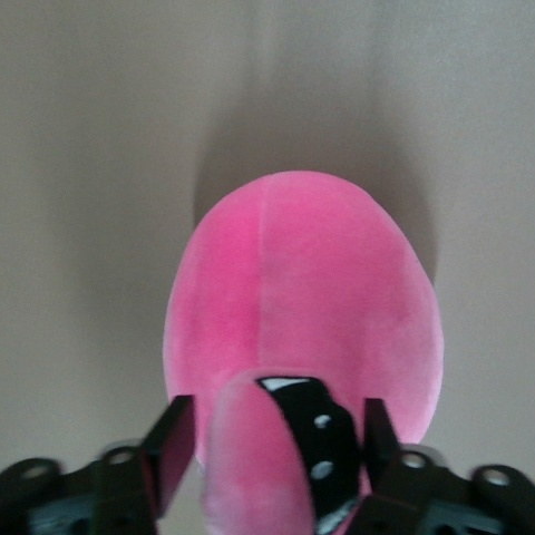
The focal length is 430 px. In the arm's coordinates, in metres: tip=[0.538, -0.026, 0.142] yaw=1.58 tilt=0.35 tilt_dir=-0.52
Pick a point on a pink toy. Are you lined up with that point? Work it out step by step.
Pink toy: pixel (303, 309)
Going straight down, the gripper lands at: (324, 294)
Error right in the picture ≈ 0.008 m (measured in the arm's xy plane; from this camera angle, the point appears left of the landing spot)
Error up in the picture ≈ 0.050 m (measured in the arm's xy plane; from this camera angle, the point appears below the landing spot)
Picture right, in the arm's axes = (cos(yaw), sin(yaw)) = (cos(1.58), sin(1.58)) = (-0.009, 1.000)
Picture up, in the arm's axes = (-sin(yaw), cos(yaw)) = (-1.000, -0.009)
Move = error right × picture right + error up × picture up = 0.008 × (-0.009, 1.000) + 0.050 × (-1.000, -0.009) = (-0.050, 0.008) m
New position = tip + move = (0.538, -0.026) + (-0.050, 0.008) = (0.488, -0.018) m
Distance to move = √((-0.050)² + 0.008²) = 0.051 m
Lined up (within 0.02 m)? 0.051 ≥ 0.02, so no
